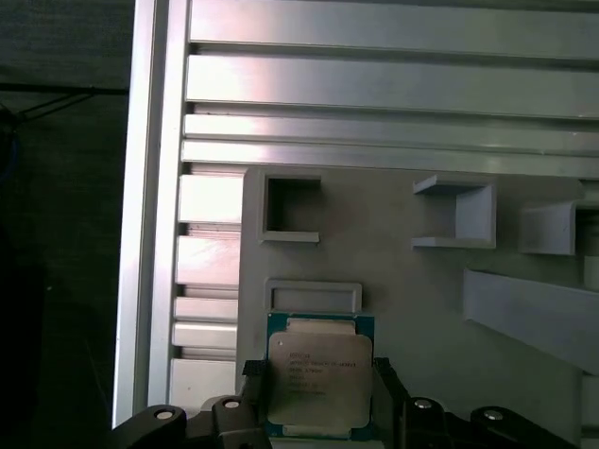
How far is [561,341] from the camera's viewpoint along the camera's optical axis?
15.1cm

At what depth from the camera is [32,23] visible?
3.702ft

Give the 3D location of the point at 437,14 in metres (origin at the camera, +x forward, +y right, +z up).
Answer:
(0.249, 0.092, 0.139)

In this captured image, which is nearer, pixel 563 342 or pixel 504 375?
pixel 563 342

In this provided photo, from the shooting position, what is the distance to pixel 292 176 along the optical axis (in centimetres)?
20.1

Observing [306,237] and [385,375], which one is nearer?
[385,375]

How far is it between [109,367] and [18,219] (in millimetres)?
514

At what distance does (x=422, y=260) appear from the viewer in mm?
236

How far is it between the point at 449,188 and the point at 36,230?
4.053 feet

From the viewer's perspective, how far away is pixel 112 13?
112.7 cm

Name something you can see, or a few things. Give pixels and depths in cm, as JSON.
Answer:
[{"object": "chip", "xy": [319, 374], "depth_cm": 15.1}, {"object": "grey tray", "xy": [393, 272], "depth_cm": 23.6}, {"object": "small raised stop", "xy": [312, 296], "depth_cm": 22.4}]

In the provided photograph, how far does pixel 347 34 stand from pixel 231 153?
110 millimetres

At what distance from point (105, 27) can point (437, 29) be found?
1.204 meters

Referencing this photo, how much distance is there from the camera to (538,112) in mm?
246

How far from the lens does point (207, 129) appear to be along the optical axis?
0.811 ft

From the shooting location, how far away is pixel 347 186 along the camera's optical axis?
239mm

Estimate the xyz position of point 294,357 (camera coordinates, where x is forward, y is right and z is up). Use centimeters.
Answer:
(15.1, -0.2, -5.4)

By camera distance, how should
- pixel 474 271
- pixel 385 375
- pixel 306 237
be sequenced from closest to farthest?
pixel 385 375
pixel 306 237
pixel 474 271
